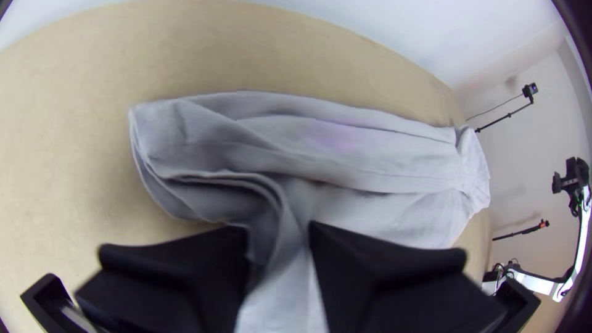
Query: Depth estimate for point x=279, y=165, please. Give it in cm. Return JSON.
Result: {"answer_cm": 12.6}
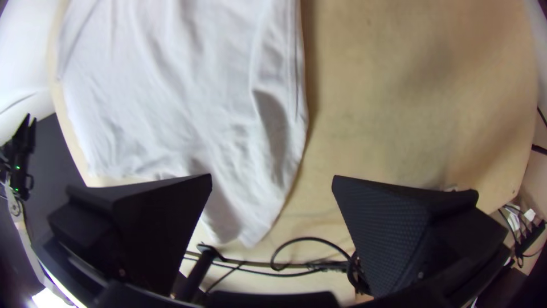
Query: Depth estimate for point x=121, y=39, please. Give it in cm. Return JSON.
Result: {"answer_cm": 18.0}
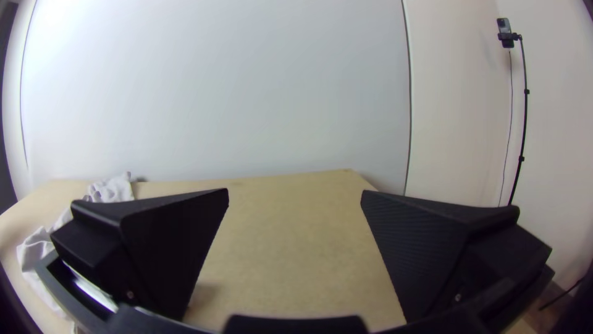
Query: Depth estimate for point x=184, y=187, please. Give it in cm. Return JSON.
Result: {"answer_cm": 48.2}
